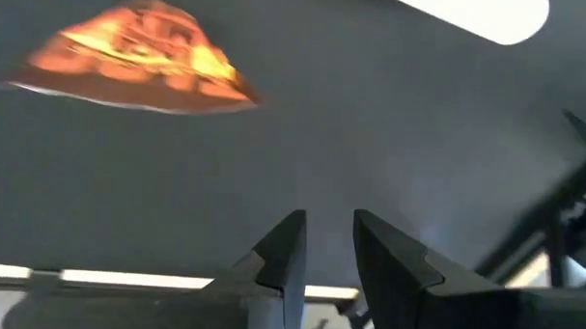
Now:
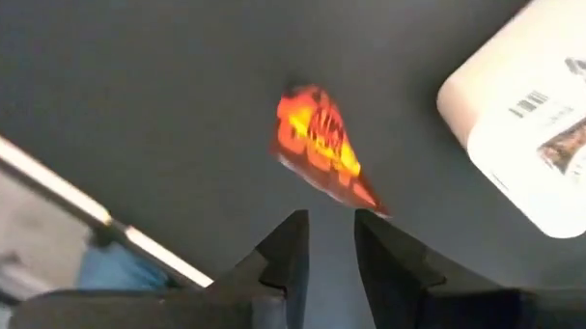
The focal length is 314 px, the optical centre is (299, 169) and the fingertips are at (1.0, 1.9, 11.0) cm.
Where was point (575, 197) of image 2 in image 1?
out of view
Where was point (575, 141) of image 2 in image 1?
out of view
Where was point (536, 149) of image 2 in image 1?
out of view
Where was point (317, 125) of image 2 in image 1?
[133, 35]
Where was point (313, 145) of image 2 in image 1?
[118, 58]
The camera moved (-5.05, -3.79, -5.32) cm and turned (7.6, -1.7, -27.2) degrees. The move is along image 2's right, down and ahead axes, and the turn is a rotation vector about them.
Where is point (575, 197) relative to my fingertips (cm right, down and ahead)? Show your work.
Same point in image 1: out of view, so can't triangulate
Depth by eye ≈ 18.3 cm
Right of the camera ≈ 16.4 cm
Down from the camera ≈ 1.7 cm
From the fingertips = (right, down, depth) - fingertips = (16.4, 1.7, 18.3) - (1.0, 1.9, 11.0) = (15.4, -0.2, 7.3) cm
Would closing now pinch that exact spot? no
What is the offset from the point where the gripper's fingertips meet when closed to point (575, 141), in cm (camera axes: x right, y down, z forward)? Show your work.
Same point in image 1: out of view, so can't triangulate
Depth by eye ≈ 18.6 cm
Right of the camera ≈ 16.7 cm
Down from the camera ≈ -1.7 cm
From the fingertips = (right, down, depth) - fingertips = (16.7, -1.7, 18.6) - (1.0, 1.9, 11.0) = (15.7, -3.6, 7.6) cm
Would closing now pinch that exact spot? no
